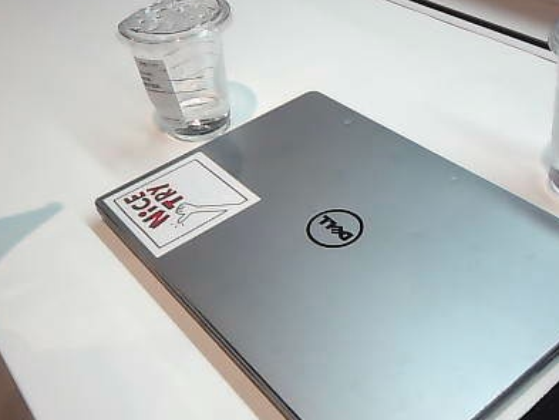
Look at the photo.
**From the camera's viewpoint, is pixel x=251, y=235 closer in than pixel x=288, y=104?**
Yes

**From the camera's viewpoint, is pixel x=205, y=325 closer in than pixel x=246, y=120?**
Yes

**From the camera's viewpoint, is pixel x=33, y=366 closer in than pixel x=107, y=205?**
Yes

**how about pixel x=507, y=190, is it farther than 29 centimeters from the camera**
Yes

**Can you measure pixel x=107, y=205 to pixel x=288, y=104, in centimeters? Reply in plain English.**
Best guess: 19.0 centimeters.

